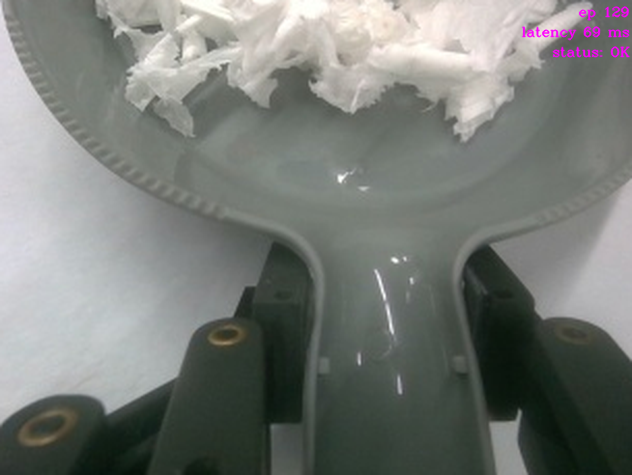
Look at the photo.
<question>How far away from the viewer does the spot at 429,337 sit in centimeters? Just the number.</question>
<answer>7.5</answer>
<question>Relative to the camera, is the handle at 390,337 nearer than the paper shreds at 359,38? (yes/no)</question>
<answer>yes</answer>
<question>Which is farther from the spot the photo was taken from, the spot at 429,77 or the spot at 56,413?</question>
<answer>spot at 429,77</answer>
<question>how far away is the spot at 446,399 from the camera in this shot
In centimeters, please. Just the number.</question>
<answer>6.9</answer>
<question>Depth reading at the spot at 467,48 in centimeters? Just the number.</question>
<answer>14.1</answer>
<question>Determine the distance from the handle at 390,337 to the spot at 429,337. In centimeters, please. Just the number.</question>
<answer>0.7</answer>
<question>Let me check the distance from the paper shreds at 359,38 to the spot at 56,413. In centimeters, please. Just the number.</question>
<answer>11.7</answer>
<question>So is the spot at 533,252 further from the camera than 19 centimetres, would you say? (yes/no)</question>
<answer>no</answer>
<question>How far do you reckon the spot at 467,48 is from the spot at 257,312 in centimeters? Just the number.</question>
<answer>11.4</answer>
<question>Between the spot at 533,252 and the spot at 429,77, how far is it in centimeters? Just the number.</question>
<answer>6.3</answer>
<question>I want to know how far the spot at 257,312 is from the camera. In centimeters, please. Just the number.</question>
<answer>7.4</answer>
